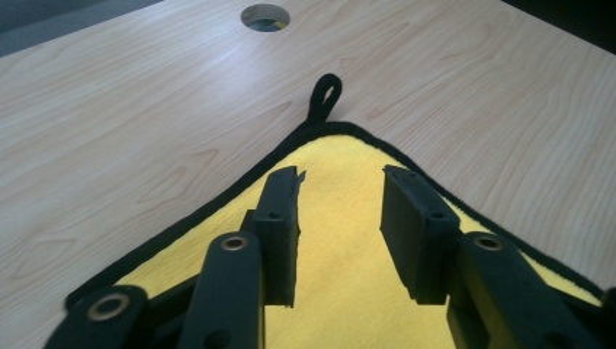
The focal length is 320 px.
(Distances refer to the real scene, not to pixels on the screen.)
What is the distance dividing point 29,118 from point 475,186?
0.324 m

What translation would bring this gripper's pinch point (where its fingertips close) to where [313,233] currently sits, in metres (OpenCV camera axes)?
(-0.007, 0.028, 0.075)

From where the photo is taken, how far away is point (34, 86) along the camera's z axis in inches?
9.46

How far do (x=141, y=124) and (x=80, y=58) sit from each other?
0.314 ft

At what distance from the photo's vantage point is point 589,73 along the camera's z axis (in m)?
0.312

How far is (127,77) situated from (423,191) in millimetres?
258

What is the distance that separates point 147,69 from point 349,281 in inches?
9.13

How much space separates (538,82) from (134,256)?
0.366 metres

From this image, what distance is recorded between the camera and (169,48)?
0.910ft

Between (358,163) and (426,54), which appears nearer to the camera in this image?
(358,163)

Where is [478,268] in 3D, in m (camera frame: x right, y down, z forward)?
(0.034, 0.019, 0.063)

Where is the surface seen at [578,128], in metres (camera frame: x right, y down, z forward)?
(0.232, -0.039, 0.268)

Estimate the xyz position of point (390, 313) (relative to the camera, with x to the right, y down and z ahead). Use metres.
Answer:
(0.044, 0.076, 0.171)

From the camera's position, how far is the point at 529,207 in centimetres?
22.1

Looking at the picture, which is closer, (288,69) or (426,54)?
(288,69)

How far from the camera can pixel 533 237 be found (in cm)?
20.8

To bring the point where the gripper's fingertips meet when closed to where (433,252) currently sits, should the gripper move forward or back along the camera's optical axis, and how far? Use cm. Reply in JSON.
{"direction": "back", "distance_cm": 3.7}

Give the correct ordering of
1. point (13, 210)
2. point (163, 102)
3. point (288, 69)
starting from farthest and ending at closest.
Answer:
point (288, 69)
point (163, 102)
point (13, 210)

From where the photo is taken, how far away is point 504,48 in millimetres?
323

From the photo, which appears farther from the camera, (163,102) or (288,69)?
(288,69)

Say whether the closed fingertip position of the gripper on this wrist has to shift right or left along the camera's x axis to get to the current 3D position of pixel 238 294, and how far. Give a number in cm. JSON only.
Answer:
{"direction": "left", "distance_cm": 2.2}

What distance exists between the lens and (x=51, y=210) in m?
0.189

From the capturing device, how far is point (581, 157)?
25.0 cm

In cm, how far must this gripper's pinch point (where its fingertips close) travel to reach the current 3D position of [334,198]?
8.6

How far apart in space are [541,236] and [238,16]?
31.7cm

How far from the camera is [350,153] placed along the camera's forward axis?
211mm

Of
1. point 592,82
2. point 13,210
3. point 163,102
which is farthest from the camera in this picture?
point 592,82
